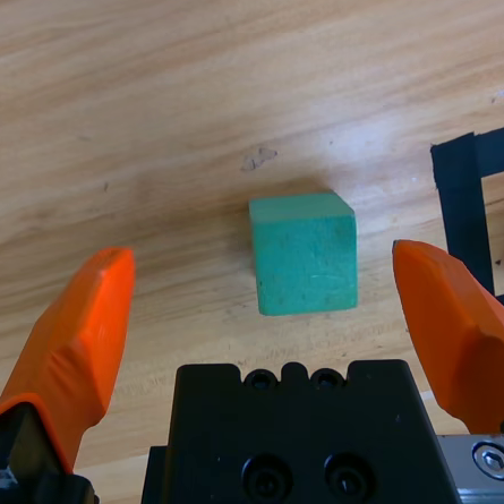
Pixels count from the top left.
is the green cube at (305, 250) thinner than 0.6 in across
no
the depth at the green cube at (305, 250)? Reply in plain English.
The green cube at (305, 250) is at a depth of 17.3 cm.
